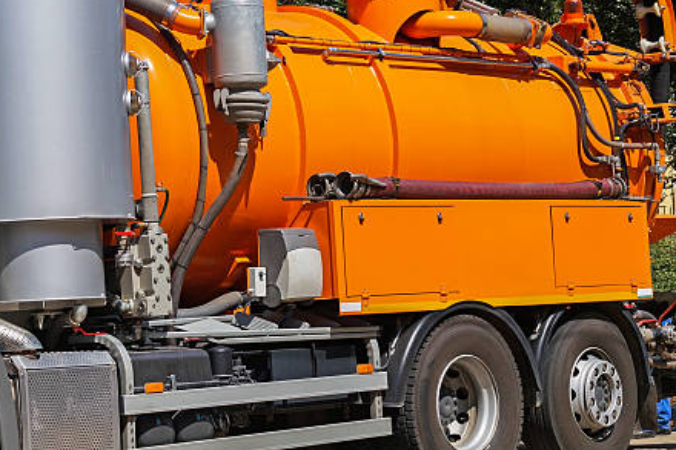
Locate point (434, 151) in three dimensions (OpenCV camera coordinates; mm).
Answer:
(676, -519, 11240)

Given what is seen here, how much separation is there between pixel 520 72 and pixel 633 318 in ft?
7.28

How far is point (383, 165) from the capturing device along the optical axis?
10925mm

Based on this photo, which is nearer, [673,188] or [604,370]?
[604,370]

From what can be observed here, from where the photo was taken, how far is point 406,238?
10700 mm

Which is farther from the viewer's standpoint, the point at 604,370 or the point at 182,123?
the point at 604,370

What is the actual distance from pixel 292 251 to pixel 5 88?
2.40 m

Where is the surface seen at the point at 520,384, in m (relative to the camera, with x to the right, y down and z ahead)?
(1.29, 1.13, 11.38)

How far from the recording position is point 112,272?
30.1ft

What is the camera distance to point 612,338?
12260 millimetres

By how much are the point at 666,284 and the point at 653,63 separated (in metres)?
6.91

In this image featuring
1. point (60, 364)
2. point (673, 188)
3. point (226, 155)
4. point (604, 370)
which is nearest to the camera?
point (60, 364)

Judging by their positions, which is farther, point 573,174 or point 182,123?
point 573,174

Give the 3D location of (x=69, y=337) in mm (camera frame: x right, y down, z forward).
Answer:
(-1509, 631, 8934)

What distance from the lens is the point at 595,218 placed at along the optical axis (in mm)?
12254

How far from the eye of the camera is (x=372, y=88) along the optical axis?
10988 millimetres

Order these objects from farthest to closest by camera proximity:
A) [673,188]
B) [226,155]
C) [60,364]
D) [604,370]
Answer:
[673,188]
[604,370]
[226,155]
[60,364]

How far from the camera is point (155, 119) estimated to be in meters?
9.60

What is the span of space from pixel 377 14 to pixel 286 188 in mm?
2048

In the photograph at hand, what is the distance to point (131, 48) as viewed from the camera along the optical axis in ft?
31.5

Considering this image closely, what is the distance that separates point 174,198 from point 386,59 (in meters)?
2.24

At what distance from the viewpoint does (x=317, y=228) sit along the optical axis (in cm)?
1038

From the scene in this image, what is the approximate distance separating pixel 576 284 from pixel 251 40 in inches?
141
